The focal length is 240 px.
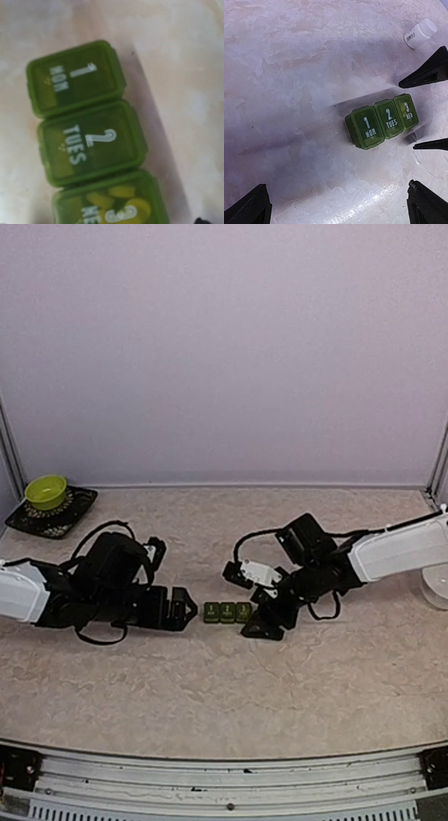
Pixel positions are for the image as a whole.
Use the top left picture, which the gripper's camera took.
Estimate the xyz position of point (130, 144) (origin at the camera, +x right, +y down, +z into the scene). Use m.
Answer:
(0.007, 0.013, 0.092)

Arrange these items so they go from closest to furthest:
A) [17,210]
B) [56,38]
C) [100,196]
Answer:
[100,196]
[17,210]
[56,38]

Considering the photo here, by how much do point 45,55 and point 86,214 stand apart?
8.9cm

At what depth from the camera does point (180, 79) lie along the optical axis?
128 millimetres

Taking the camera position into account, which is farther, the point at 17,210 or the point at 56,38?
the point at 56,38

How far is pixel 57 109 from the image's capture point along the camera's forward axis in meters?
0.10

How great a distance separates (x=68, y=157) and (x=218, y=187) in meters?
0.08

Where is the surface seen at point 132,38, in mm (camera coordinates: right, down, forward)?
(12, -42, 134)

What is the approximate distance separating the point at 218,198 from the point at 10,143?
0.361 feet

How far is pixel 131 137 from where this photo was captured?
93 millimetres

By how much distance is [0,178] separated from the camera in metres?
0.11

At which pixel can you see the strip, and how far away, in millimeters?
(87,135), 94 millimeters

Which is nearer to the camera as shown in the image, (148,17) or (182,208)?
(182,208)

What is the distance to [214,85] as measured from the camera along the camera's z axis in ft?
0.42

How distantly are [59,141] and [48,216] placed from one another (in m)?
0.04

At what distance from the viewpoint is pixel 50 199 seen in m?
0.11

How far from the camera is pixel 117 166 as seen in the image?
0.09 meters

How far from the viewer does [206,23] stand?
0.456 feet
